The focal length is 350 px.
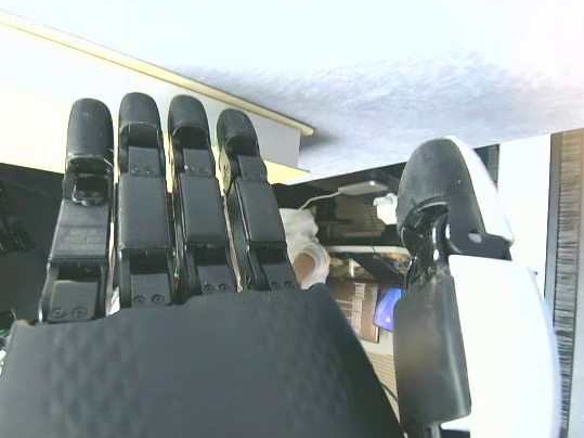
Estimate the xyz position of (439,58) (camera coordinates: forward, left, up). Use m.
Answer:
(0.155, -0.064, 0.070)

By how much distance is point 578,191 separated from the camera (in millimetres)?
391

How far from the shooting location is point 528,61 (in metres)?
0.151

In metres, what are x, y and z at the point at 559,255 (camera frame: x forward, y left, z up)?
(0.390, -0.307, -0.041)

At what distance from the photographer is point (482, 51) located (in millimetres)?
148

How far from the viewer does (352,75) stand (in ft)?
0.567

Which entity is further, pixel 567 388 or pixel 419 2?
pixel 567 388

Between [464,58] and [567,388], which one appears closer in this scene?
[464,58]

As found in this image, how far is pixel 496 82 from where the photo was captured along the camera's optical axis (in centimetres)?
17.1

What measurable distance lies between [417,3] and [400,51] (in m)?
0.029

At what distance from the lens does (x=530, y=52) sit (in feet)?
0.477

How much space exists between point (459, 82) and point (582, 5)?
5.9cm

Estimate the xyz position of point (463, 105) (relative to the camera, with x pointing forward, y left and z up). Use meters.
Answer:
(0.196, -0.094, 0.062)

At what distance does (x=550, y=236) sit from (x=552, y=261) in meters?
0.029

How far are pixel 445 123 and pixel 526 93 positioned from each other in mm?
48

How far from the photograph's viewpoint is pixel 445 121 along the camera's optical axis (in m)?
0.220

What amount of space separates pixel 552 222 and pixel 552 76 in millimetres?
312

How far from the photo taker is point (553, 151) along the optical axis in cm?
41.9

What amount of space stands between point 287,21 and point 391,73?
0.059 metres

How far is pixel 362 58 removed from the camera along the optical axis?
0.519ft
